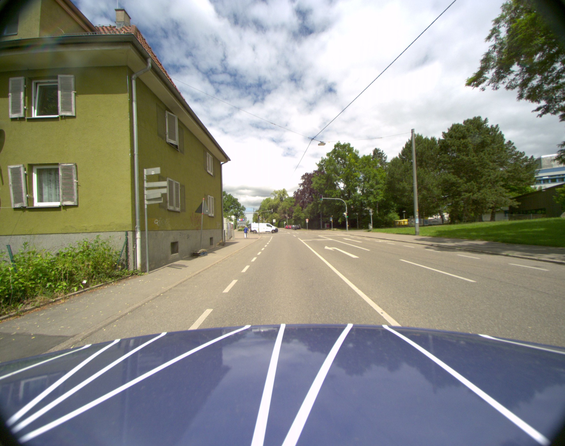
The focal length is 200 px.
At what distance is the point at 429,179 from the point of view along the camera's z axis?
29874 millimetres

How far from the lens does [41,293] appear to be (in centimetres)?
412

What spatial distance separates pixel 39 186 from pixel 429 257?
1509 centimetres

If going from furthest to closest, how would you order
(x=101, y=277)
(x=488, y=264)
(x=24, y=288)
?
(x=488, y=264)
(x=101, y=277)
(x=24, y=288)

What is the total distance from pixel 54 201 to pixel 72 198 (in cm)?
103

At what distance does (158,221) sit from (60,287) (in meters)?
3.31

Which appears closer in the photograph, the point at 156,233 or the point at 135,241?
the point at 135,241

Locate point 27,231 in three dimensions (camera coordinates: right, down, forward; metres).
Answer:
(-7.78, 0.19, 6.04)

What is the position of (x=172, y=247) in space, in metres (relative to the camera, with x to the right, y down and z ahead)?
(-4.89, 0.96, 8.71)

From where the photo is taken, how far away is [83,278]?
16.3ft

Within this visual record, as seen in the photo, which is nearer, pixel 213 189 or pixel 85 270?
pixel 85 270

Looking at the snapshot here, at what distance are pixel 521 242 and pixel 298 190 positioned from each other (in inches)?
2456

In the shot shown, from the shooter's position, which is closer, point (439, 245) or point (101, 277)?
point (101, 277)

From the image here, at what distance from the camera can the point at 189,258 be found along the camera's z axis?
9828 mm

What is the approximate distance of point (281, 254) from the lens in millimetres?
11260

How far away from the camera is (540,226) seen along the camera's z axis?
1538 centimetres

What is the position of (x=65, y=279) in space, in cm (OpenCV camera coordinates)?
(-507, 125, 461)

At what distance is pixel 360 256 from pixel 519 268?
517 cm

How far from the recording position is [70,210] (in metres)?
6.02

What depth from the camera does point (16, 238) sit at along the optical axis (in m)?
6.05

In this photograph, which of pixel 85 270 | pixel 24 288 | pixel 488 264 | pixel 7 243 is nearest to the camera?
pixel 24 288

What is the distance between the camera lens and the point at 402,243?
1535cm

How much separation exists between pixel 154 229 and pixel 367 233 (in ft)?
80.9
